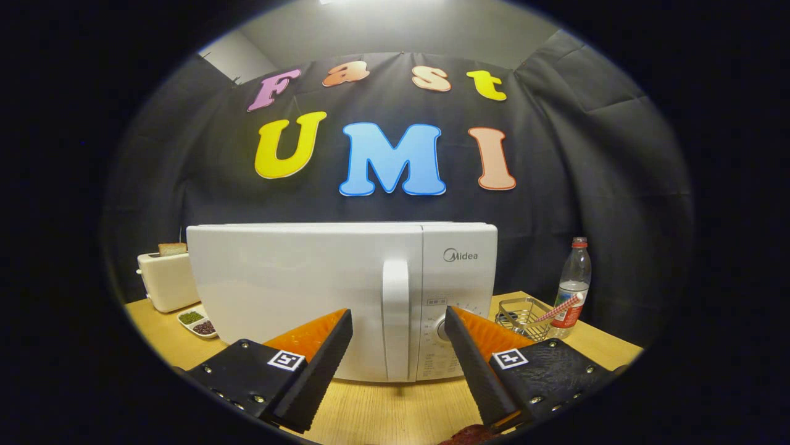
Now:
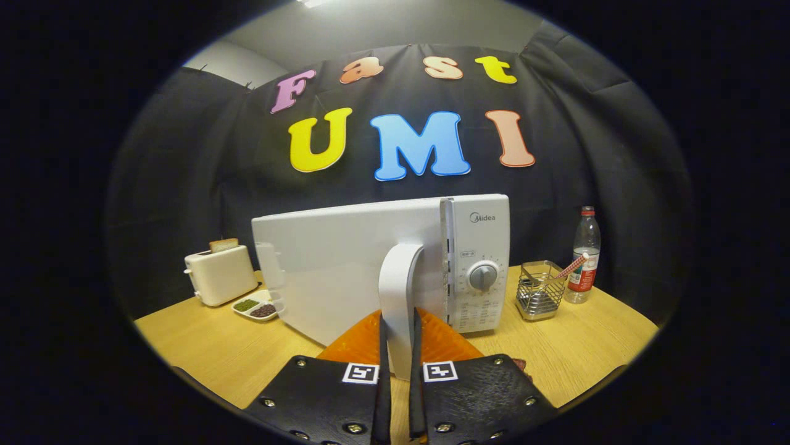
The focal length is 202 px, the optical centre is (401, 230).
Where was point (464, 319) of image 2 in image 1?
[428, 368]
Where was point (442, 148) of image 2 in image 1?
[417, 164]
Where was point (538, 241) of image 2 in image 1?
[513, 269]
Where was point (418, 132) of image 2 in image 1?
[393, 145]
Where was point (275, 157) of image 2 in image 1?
[241, 158]
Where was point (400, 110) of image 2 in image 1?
[377, 120]
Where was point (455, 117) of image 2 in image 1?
[436, 132]
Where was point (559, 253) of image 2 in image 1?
[536, 281]
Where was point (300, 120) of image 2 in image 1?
[273, 121]
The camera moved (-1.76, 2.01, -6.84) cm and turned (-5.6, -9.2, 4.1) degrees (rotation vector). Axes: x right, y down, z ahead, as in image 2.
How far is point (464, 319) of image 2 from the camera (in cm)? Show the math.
Match in image 1: (428, 368)
Lens distortion: too large to triangulate
Estimated depth ≈ 25.1 cm
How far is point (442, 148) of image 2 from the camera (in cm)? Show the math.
Match in image 1: (417, 164)
Lens distortion: too large to triangulate
Estimated depth ≈ 63.5 cm
